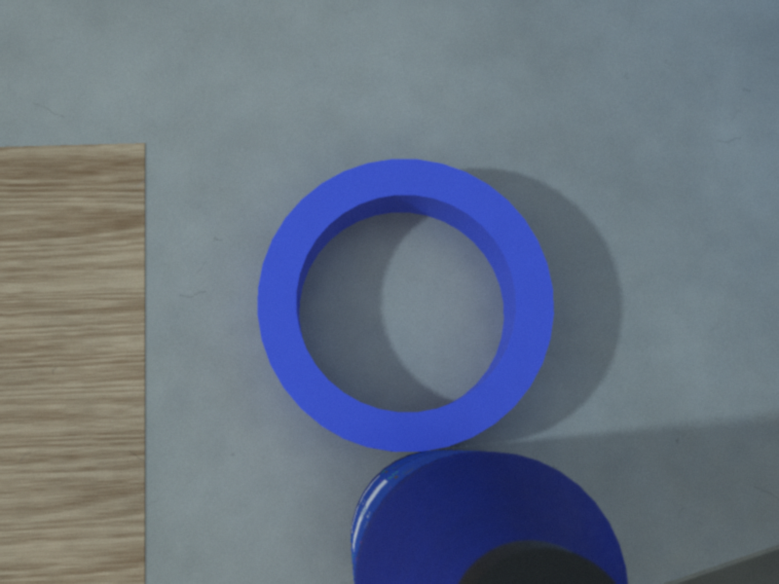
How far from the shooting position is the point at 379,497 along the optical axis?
229mm

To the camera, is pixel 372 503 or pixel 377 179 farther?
pixel 377 179

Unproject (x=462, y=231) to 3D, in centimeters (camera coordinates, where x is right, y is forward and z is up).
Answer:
(2.7, 33.6, 2.3)

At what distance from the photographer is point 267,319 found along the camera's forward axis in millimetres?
304

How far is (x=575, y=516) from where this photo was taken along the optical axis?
0.187m

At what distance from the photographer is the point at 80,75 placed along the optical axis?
1.117ft

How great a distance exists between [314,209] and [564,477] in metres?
0.146

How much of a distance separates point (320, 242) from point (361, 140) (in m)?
0.047

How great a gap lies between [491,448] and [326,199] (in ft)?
0.353

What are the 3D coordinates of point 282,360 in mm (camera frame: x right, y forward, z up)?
(-36, 302, -23)

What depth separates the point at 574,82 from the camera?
1.150 ft

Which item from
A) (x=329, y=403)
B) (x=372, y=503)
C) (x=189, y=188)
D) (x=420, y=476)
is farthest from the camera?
(x=189, y=188)

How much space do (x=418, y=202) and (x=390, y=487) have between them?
5.07 inches

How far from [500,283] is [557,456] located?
0.067 meters

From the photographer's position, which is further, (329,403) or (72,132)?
(72,132)

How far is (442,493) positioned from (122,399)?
16.8cm

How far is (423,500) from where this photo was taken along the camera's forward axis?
7.55 inches

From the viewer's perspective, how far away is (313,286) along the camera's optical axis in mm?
331

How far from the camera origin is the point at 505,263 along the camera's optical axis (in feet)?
1.030

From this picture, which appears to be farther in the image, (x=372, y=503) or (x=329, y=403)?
(x=329, y=403)

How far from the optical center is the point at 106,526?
1.025ft

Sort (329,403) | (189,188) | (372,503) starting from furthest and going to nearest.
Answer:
(189,188) → (329,403) → (372,503)

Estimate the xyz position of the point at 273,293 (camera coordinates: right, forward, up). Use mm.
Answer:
(-40, 306, -1)
